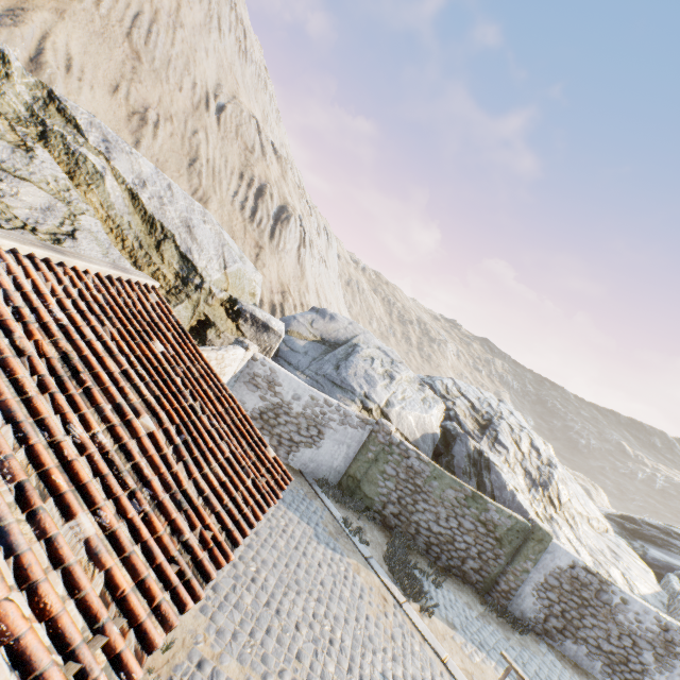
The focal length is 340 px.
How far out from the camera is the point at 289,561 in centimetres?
835

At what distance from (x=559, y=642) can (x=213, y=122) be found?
49.5 m

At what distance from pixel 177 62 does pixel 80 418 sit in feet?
160

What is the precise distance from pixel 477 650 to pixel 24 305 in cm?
1256

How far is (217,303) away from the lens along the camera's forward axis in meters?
12.6

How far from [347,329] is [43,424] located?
1705cm

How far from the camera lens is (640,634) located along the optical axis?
11.1 metres

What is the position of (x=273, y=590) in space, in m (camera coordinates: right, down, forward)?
(-1.43, 5.40, 7.34)

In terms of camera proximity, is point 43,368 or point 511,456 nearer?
point 43,368

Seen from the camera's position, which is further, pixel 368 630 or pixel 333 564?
pixel 333 564

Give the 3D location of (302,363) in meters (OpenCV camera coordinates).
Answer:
(-1.66, 1.05, 14.99)

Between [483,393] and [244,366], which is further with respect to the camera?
[483,393]

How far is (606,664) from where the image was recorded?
11.2 meters

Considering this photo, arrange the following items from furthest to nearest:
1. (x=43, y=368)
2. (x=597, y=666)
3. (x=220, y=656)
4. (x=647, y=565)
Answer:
(x=647, y=565) > (x=597, y=666) > (x=220, y=656) > (x=43, y=368)

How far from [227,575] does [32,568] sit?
5.98 metres

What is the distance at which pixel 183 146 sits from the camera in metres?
32.9

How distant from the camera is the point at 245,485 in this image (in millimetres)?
4477

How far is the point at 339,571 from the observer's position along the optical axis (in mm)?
9039

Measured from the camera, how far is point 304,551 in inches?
352

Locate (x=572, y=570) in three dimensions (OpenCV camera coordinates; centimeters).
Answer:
(785, 778, 1150)

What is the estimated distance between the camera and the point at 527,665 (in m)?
9.81

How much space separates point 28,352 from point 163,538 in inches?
82.5

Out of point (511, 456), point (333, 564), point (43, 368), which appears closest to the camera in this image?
point (43, 368)
